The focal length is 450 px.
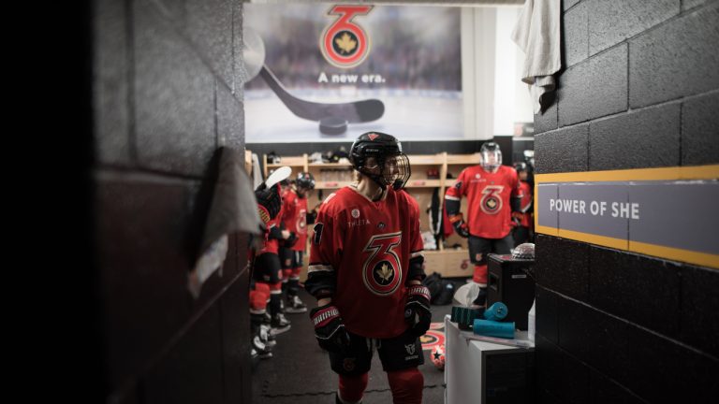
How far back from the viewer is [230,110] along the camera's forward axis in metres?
1.29

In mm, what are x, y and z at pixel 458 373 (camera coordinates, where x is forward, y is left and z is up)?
(2674, -585, -1017)

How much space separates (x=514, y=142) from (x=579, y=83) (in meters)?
6.44

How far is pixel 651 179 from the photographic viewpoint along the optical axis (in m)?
1.55

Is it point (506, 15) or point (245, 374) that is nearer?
point (245, 374)

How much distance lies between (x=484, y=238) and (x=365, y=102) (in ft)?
13.5

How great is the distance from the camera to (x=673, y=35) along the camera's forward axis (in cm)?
142

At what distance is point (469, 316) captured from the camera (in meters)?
2.64

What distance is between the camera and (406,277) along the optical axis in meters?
2.51

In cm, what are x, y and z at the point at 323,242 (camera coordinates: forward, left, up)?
(233, 19, -21)

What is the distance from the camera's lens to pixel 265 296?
167 inches

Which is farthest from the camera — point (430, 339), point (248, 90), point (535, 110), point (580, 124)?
point (248, 90)

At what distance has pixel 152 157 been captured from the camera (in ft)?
2.23

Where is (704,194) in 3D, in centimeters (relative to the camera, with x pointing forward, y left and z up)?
(133, -102, 2)

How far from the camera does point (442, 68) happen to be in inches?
332

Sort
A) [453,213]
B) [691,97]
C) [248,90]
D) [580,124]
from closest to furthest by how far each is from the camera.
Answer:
[691,97] < [580,124] < [453,213] < [248,90]

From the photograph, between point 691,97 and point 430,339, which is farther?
point 430,339

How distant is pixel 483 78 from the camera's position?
8.27 metres

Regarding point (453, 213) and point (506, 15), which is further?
point (506, 15)

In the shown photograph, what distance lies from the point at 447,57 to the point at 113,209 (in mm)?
8564

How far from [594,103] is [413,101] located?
22.2 feet

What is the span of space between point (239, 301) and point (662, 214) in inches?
55.3

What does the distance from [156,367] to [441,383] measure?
313cm
